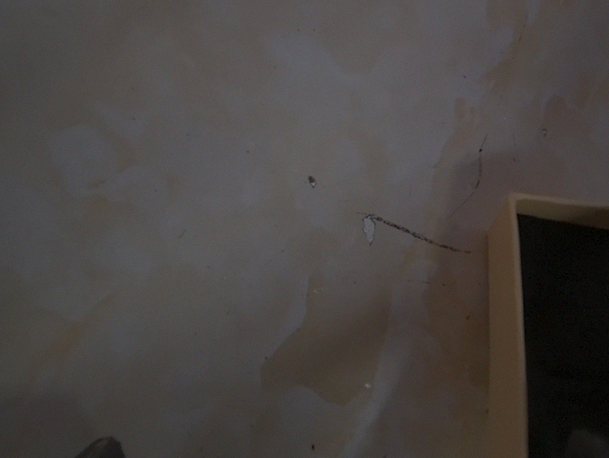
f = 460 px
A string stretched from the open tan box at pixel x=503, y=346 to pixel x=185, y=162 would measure 0.097 m.
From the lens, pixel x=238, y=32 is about 0.134 m away.
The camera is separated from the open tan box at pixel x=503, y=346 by 0.120 m.
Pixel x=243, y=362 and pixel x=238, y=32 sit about 0.086 m from each other.
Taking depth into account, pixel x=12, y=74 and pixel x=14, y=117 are 0.011 m apart.
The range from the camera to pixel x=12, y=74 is 0.121 m.
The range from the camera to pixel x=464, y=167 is 0.143 m.
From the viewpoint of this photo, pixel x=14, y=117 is 0.120 m away.
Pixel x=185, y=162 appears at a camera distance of 0.127 m.
